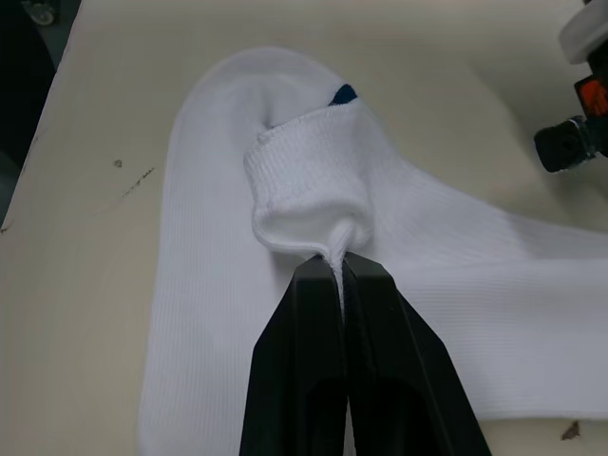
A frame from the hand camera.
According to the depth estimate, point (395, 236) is 11.4 centimeters from the camera.
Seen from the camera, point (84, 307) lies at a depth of 10.7 centimeters.
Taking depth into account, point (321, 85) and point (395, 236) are 7.5 centimeters apart.
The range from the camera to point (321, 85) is 15.2 centimeters.
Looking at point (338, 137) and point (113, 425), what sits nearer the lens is point (113, 425).
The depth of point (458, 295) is 10.7 centimeters.
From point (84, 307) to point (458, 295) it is 10.8 centimeters.
